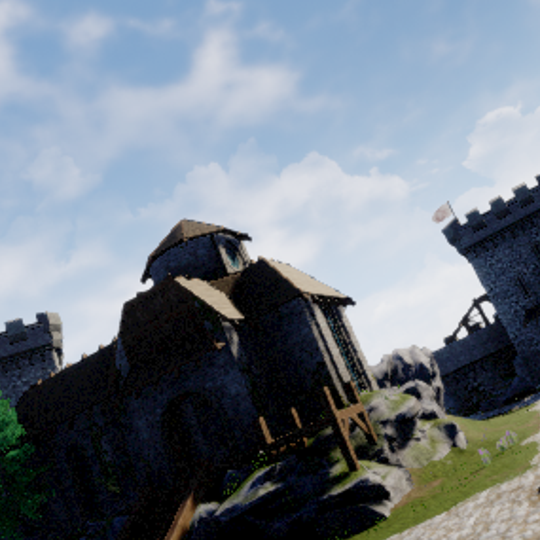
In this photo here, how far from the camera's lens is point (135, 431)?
99.3ft

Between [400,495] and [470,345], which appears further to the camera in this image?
[470,345]

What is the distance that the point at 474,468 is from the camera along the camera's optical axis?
2295 centimetres

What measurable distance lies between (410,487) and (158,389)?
41.9 feet

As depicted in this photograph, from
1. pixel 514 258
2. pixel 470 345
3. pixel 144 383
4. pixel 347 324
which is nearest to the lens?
pixel 144 383

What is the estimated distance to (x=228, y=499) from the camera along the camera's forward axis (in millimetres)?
22499

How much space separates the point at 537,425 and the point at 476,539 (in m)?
15.0

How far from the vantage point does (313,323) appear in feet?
99.7

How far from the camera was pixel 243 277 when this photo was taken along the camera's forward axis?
3323cm

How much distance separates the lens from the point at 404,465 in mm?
25123

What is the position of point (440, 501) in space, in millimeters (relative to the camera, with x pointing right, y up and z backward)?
(5695, -7517, -19940)

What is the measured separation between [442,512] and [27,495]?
76.2 feet

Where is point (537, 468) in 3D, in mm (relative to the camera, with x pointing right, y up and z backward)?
(7997, -5868, -17636)

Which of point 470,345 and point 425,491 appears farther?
point 470,345

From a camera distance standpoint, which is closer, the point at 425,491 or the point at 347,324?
the point at 425,491

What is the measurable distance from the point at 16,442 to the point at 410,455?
70.4 feet

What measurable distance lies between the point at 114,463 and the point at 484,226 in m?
39.3

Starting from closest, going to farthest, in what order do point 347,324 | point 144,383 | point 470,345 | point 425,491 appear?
point 425,491
point 144,383
point 347,324
point 470,345

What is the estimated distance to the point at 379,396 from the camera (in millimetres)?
27542

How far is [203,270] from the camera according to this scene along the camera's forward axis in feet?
111

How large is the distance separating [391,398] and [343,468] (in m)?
5.60

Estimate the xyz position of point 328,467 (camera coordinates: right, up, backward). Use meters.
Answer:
(2.37, -7.37, -23.42)

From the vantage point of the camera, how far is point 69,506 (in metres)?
35.5
